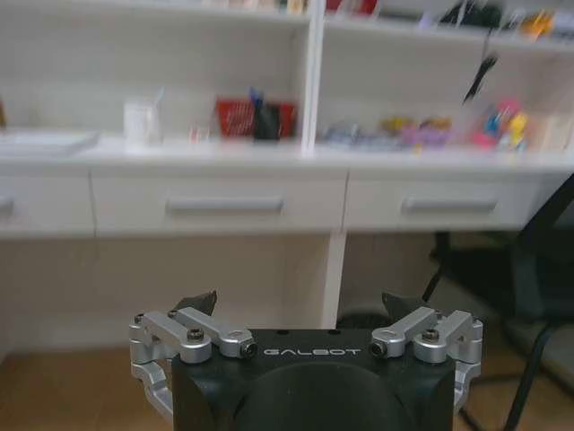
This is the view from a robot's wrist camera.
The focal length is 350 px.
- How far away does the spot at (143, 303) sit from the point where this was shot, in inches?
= 46
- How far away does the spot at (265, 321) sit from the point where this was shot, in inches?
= 50
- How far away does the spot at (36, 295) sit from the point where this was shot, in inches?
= 44
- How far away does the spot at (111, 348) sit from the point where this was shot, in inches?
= 47
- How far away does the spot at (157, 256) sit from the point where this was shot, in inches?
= 44
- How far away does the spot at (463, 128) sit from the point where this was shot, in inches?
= 49
